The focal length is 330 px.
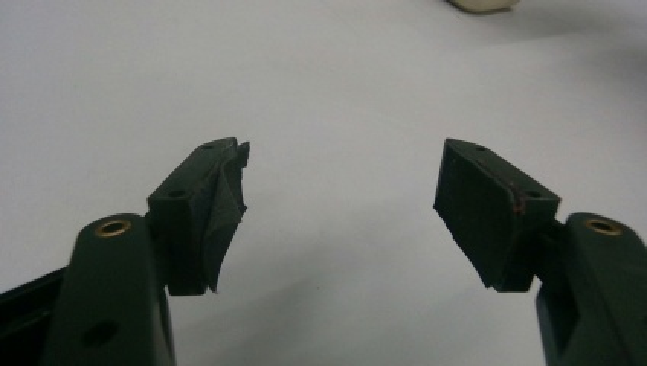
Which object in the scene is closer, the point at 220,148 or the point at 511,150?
the point at 220,148

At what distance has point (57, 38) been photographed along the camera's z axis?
0.205 metres

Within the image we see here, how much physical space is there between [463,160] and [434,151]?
0.100 m

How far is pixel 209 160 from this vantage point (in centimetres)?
9.1

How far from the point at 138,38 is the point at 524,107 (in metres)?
0.268

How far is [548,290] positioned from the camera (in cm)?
7.1

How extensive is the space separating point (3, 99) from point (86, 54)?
52 millimetres

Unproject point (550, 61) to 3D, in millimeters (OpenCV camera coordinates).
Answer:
(195, -105, 283)

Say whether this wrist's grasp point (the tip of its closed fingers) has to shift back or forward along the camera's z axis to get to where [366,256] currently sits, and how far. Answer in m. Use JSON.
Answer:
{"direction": "forward", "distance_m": 0.035}

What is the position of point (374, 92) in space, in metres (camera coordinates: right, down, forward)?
(0.033, -0.060, 0.218)

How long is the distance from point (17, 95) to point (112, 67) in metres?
0.047

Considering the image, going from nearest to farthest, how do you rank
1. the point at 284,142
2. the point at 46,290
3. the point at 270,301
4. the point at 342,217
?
the point at 46,290 < the point at 270,301 < the point at 342,217 < the point at 284,142

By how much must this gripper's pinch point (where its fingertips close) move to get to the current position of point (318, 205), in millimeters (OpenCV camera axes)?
(-7, 15, 48)

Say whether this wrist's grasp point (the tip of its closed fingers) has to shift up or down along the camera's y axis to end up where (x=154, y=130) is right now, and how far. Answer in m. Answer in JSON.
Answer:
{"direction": "up", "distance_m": 0.023}

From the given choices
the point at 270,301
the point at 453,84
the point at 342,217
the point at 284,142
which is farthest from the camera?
the point at 453,84

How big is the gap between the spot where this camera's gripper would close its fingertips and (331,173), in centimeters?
6.1

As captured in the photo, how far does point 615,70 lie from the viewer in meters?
0.290

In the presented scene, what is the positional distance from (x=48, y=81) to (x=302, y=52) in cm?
15.1

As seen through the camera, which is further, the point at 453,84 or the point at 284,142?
the point at 453,84

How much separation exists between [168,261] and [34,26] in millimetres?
230

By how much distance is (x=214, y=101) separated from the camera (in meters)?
0.190

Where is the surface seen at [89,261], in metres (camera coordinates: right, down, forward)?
(-0.045, 0.015, 0.062)

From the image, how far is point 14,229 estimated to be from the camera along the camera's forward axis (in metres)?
0.127

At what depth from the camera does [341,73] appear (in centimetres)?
22.5

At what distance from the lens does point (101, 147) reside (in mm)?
158

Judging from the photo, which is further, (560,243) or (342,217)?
(342,217)

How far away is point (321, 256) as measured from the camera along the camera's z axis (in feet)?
0.457
